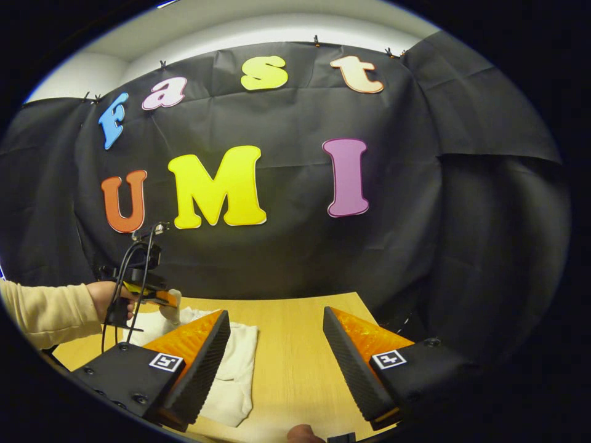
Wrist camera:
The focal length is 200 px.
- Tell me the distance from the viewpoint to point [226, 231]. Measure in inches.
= 27.3
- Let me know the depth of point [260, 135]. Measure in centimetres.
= 65.6
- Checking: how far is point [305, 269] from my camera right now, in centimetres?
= 75.3
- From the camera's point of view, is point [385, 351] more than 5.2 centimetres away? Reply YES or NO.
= YES
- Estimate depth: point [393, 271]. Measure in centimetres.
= 77.5
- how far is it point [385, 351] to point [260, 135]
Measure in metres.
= 0.750
